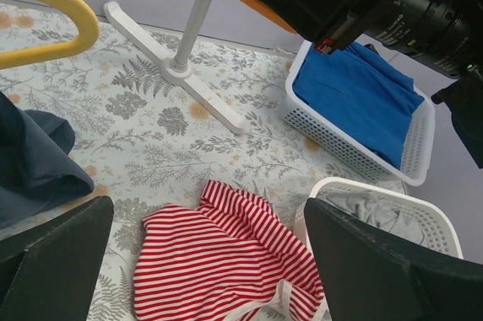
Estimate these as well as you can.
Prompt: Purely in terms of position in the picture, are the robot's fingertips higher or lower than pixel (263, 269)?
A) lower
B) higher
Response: B)

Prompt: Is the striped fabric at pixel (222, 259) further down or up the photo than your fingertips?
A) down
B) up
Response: A)

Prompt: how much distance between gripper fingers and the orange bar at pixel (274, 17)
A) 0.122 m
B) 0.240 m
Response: B)

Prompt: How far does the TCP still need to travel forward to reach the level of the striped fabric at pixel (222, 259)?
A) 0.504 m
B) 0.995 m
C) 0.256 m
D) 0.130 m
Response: D)

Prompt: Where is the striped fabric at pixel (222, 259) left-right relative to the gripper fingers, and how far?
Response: right by 0.018 m

